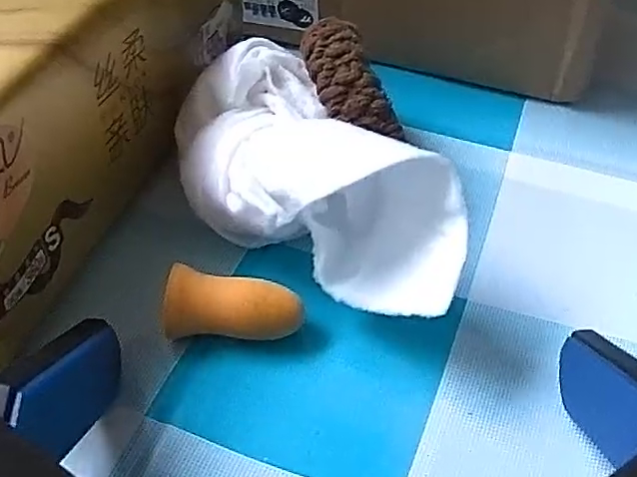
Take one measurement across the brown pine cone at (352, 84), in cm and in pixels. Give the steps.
Physical span ≈ 1.5 cm
Edges: (318, 100), (375, 74)
Span in the image = √((375 - 318)² + (100 - 74)²) = 63 px
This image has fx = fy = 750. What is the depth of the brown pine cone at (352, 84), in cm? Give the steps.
Depth = focal length × physical span / span in the image = 750 × 1.5 / 63 = 17.9 cm
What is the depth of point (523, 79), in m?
0.232
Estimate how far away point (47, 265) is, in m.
0.156
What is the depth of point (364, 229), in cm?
15.1
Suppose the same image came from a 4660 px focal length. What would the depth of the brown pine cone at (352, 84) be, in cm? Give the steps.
Depth = focal length × physical span / span in the image = 4660 × 1.5 / 63 = 111.0 cm
